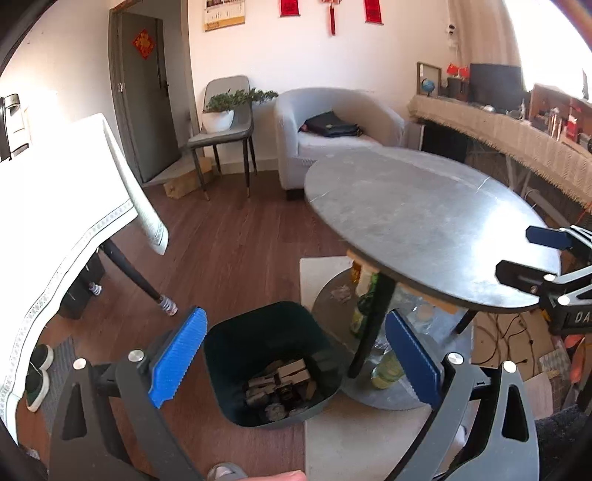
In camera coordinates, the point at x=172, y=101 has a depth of two thousand seventy-four millimetres.
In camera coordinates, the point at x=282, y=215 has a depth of one thousand two hundred forty-two millimetres.
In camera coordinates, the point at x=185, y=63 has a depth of one thousand one hundred ninety-five millimetres.
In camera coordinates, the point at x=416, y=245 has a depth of two hundred ten millimetres.
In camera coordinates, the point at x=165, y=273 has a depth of nine hundred thirty-seven millimetres.
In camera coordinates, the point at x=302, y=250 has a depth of one thousand nine millimetres.
